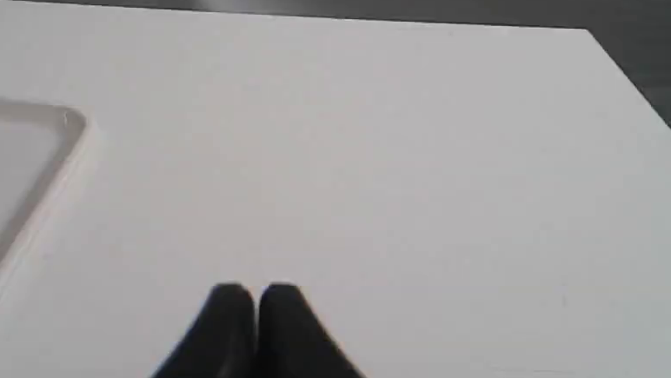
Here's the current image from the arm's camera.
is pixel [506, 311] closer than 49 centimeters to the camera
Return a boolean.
True
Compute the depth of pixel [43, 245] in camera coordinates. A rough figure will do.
35 centimeters.
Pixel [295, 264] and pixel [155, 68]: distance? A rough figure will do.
21 centimeters.
